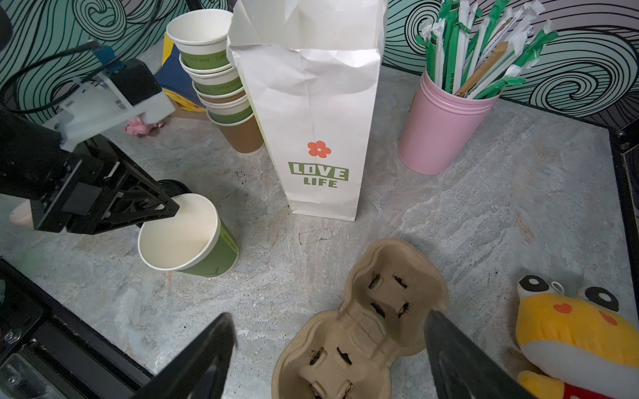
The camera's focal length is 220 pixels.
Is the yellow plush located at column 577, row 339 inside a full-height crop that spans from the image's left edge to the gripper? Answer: No
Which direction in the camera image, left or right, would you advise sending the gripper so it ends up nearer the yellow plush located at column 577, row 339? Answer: Right
